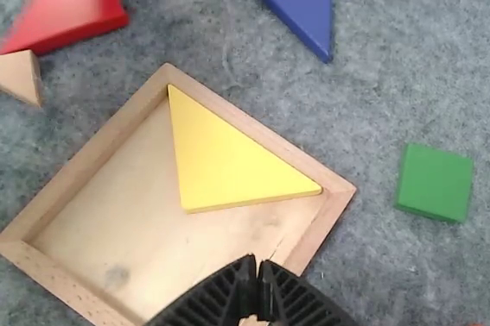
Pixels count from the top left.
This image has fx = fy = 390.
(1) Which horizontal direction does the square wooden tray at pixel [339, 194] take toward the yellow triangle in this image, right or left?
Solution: Left.
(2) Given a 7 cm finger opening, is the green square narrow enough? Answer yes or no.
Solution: Yes.
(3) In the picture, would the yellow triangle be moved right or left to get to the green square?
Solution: Right.
